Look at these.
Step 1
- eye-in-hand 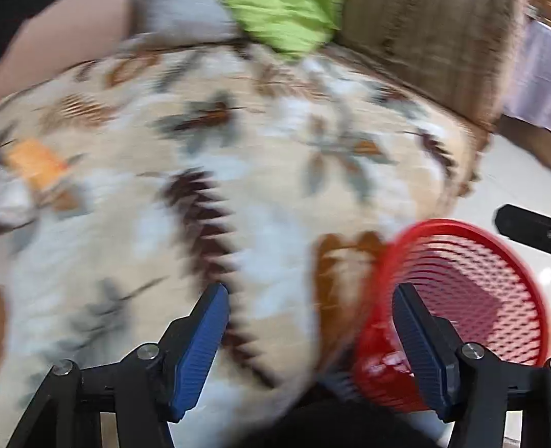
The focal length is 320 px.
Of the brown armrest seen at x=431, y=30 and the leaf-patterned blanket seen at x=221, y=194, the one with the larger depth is the brown armrest.
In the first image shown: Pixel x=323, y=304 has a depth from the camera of 0.253m.
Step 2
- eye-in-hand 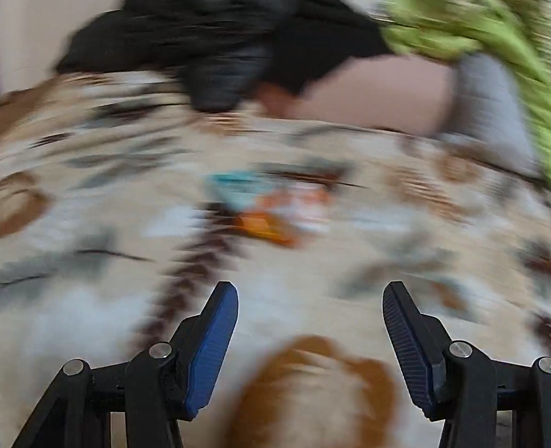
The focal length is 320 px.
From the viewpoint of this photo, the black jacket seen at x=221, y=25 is 0.499m away.
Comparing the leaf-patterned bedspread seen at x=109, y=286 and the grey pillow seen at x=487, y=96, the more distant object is the grey pillow.
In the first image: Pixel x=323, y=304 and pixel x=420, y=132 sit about 0.342m from each other.
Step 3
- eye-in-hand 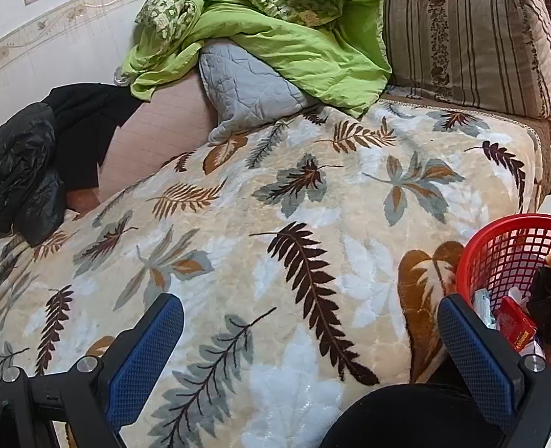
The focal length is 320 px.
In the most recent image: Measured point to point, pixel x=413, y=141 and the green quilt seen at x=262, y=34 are 0.507m apart.
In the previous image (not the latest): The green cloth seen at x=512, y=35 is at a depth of 0.514m.
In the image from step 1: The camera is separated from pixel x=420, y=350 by 0.080m.
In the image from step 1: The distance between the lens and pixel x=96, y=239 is 0.252m.
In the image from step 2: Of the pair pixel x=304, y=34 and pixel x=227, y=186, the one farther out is pixel x=304, y=34.
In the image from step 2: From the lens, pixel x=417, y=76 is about 0.616m away.
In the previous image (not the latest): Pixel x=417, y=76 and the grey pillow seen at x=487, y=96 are 0.173m apart.
